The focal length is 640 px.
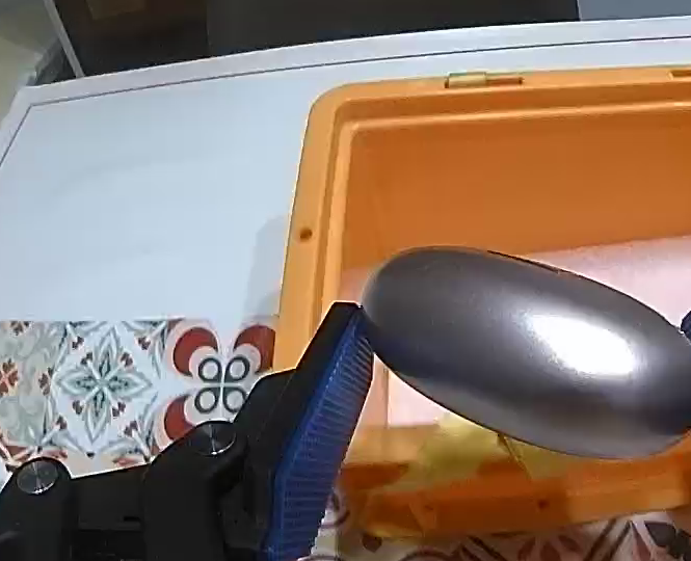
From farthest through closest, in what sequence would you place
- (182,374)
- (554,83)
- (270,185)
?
1. (270,185)
2. (182,374)
3. (554,83)

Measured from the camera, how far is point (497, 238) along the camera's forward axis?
0.38 m

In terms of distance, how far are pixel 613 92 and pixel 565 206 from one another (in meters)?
0.08

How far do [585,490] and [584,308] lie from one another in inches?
9.92

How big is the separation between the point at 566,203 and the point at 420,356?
0.29 m

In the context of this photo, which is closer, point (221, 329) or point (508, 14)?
point (221, 329)

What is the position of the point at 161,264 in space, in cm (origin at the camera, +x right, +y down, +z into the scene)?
(-13.9, -0.7, 47.0)

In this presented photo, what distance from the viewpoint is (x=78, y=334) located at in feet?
1.47

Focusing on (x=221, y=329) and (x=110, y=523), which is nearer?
(x=110, y=523)

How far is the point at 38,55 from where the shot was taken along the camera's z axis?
1.18 m

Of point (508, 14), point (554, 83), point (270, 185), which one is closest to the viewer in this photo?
point (554, 83)

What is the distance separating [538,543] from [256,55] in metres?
0.49

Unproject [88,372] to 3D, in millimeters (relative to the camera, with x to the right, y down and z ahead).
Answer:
(-184, 70, 426)

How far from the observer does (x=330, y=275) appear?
270 millimetres

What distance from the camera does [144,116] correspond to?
57.7 cm

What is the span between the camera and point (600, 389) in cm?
8.4

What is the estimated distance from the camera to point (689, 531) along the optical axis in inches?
11.47

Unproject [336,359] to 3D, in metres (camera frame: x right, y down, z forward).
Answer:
(-0.002, 0.013, 0.104)

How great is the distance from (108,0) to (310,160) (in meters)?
1.03

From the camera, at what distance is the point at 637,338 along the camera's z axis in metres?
0.09

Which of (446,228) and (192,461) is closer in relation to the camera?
(192,461)

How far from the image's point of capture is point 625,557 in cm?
29.4

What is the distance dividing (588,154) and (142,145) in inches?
15.61
